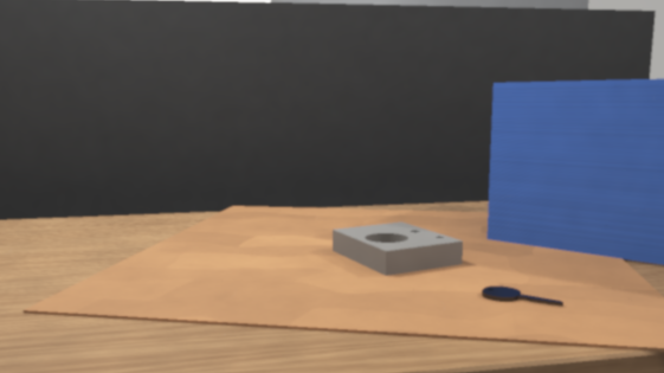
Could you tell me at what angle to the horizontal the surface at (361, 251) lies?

About 90°

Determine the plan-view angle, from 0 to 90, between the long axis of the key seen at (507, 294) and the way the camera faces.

About 64°

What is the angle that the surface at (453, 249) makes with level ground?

About 89°

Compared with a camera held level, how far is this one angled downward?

About 8°

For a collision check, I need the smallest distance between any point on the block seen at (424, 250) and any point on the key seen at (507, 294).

About 7 cm

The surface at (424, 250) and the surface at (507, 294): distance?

About 9 cm

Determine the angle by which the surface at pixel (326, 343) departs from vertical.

About 90°

